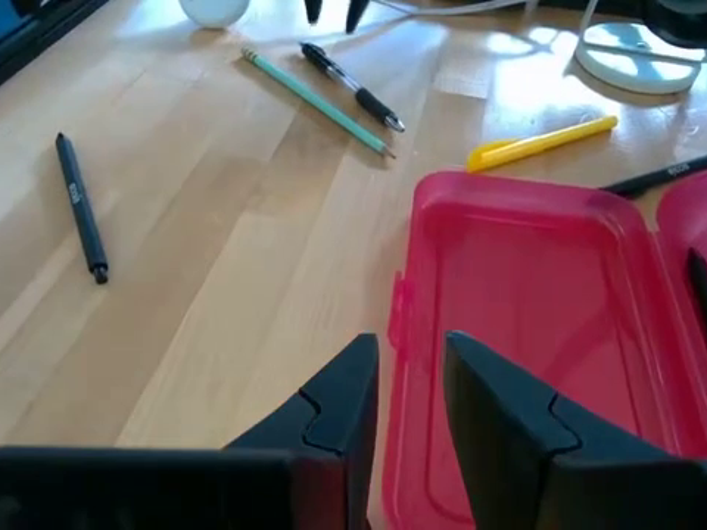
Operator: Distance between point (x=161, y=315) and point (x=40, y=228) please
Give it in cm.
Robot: approx. 10.8 cm
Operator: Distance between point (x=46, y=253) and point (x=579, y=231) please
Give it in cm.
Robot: approx. 32.6 cm
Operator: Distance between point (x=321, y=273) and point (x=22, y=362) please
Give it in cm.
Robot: approx. 15.9 cm
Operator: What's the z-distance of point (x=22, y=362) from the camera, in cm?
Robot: approx. 23.5 cm
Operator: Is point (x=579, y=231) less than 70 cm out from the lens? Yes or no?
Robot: yes
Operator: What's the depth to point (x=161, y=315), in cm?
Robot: approx. 25.5 cm
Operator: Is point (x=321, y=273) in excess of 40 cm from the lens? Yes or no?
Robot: no
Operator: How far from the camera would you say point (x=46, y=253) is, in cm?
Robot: approx. 27.8 cm
